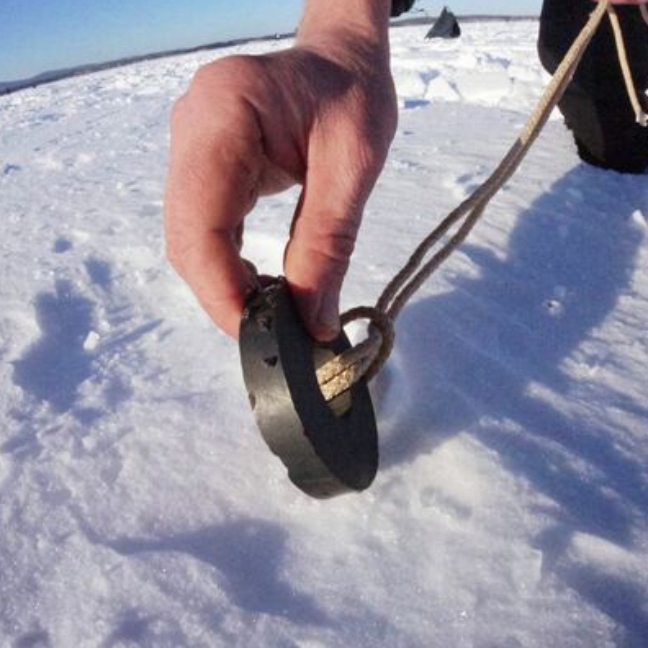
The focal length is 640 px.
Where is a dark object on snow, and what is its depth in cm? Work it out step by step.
Pixel: (301, 400)
Endpoints: (252, 295), (349, 490)
Apparent size = √((349 - 252)² + (490 - 295)²) = 218 px
Real size ≈ 8.6 cm
Distance = focal length · real size / apparent size = 640 · 8.6 / 218 = 25.2 cm
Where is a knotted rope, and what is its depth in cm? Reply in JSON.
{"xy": [490, 187], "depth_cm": 32.2}
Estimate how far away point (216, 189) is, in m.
0.257
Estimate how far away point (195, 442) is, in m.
0.316
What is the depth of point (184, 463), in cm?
30.5
